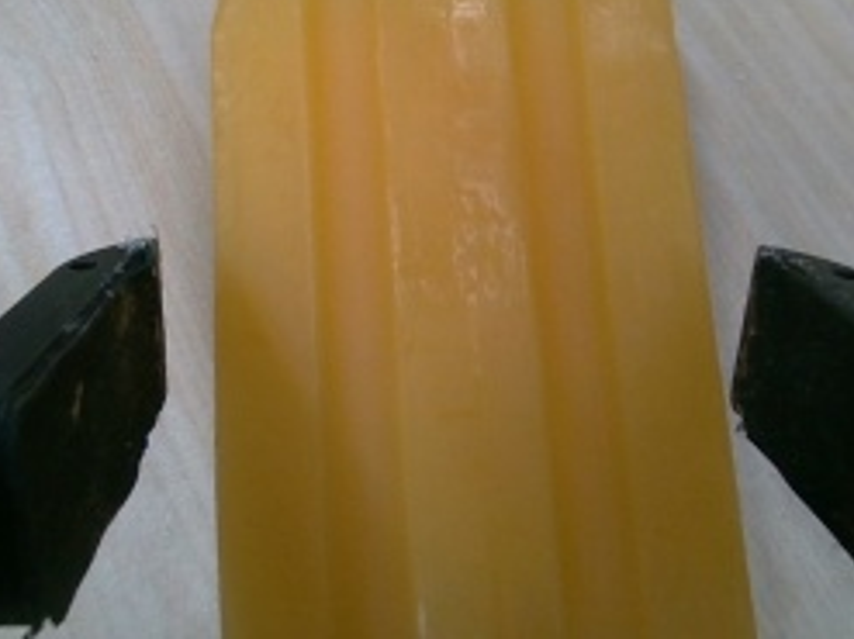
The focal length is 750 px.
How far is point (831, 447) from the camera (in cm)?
7.9
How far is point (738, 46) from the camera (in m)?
0.144
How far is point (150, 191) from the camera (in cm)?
14.1
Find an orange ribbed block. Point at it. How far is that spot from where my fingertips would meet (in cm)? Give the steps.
Where the fingertips would meet: at (434, 281), depth: about 11.2 cm
Orange ribbed block: at (475, 471), depth: about 10.3 cm
Forward = object depth - fingertip depth = 10.3 - 11.2 = -0.9 cm
Right of the fingertips: about 0.5 cm
Down from the fingertips: about 2.6 cm
Distance = sqrt(forward^2 + right^2 + down^2) = sqrt((-0.9)^2 + 0.5^2 + 2.6^2) = 2.8 cm
